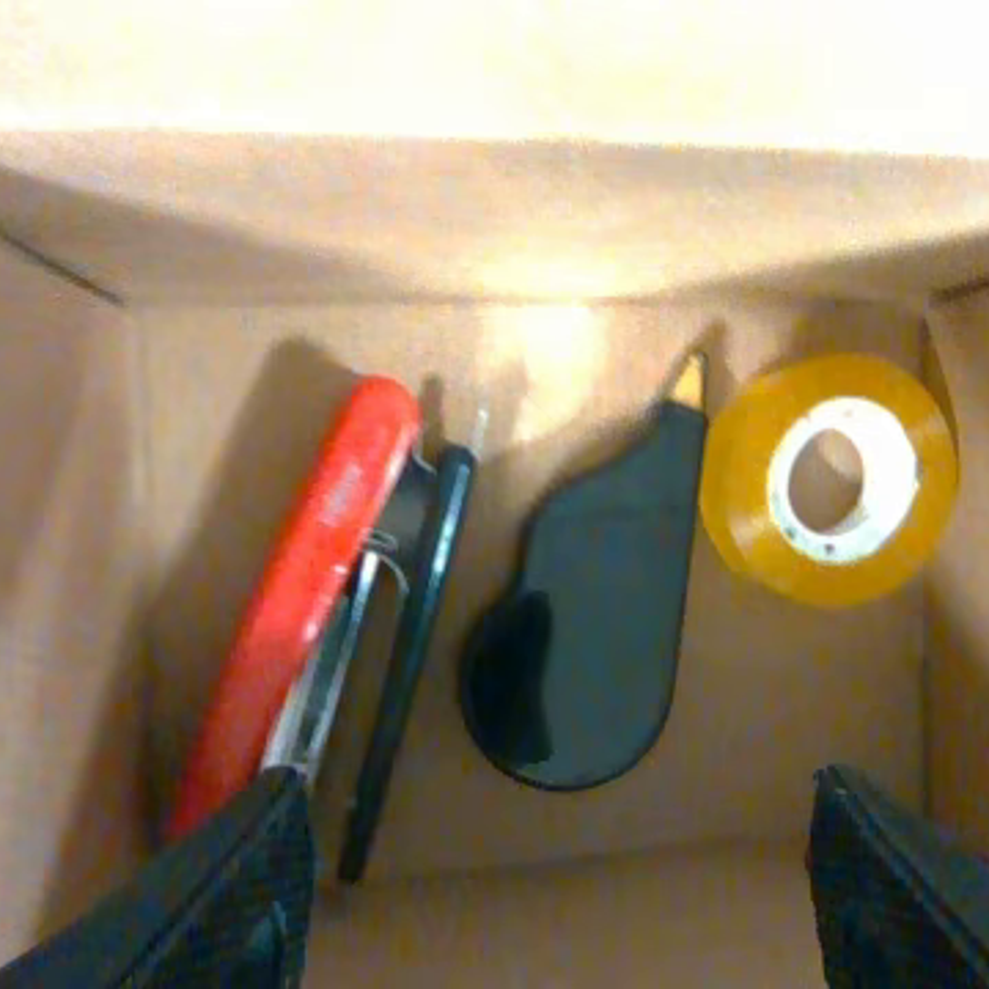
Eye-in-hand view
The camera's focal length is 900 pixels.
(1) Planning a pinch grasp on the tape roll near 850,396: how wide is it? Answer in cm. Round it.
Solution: Around 6 centimeters across.
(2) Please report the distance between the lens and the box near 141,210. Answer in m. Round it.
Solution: Around 0.12 meters.
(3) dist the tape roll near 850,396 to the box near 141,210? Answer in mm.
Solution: Around 143 millimeters.
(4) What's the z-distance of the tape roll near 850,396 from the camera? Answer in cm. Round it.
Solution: Approximately 20 centimeters.
